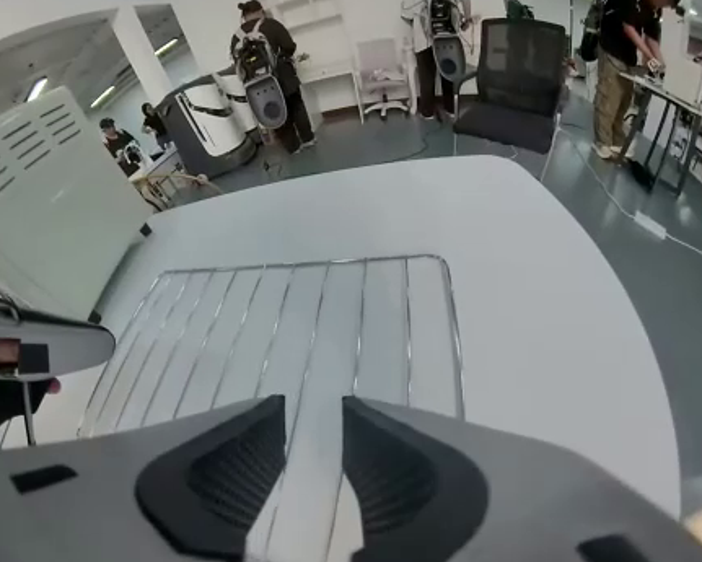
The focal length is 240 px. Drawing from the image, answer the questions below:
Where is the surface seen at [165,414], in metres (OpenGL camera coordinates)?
(-0.136, -0.103, -0.139)

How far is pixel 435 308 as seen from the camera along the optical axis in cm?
16.6

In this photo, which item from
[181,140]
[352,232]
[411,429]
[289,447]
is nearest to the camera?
[411,429]

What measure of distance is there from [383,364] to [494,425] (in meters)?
0.072

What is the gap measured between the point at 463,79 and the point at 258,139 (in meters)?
2.462

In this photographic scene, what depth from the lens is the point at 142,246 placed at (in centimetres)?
31.1

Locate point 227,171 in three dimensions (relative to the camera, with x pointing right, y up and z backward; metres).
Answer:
(-1.361, 1.242, -2.384)

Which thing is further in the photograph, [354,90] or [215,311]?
[354,90]

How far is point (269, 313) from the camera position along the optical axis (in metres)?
0.186

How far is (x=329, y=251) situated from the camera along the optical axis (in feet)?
0.720

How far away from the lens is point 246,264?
0.751ft

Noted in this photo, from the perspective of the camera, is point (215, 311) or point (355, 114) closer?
point (215, 311)

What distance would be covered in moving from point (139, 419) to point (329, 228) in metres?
0.243

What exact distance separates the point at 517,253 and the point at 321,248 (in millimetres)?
166

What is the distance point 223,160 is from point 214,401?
2843 millimetres

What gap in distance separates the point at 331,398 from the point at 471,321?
10.1cm

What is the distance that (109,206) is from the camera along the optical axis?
0.242 m

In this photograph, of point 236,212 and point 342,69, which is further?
point 342,69

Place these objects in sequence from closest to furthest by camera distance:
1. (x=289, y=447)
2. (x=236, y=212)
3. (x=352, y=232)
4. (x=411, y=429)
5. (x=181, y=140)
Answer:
(x=411, y=429) < (x=289, y=447) < (x=352, y=232) < (x=236, y=212) < (x=181, y=140)

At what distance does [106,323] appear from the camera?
213mm

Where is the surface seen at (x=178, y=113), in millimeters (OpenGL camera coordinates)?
(-1679, 1720, -1793)

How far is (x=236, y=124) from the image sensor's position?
2.260 meters

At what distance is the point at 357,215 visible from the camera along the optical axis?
245 millimetres
